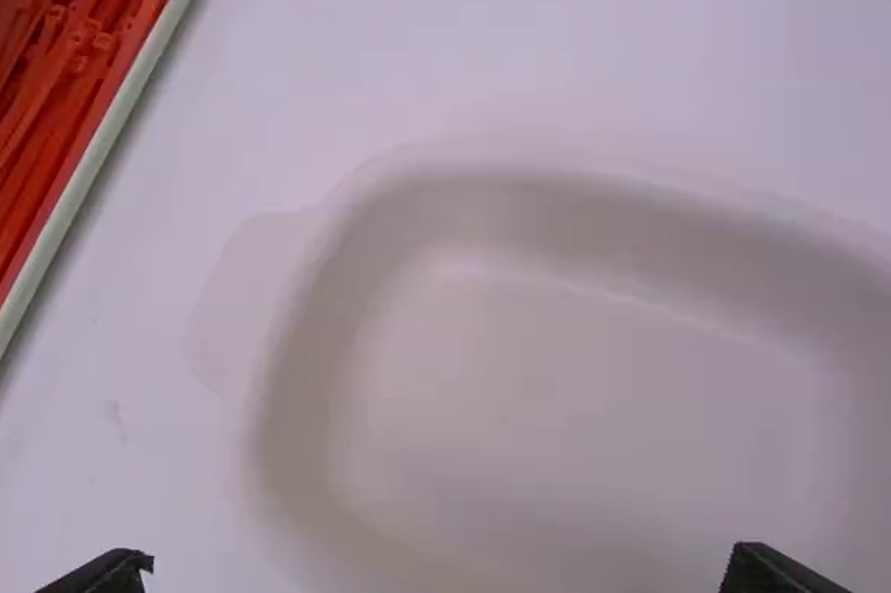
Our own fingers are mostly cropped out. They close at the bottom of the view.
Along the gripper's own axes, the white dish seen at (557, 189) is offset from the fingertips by 3.7 cm to the right, 3.7 cm up and 12.5 cm forward.
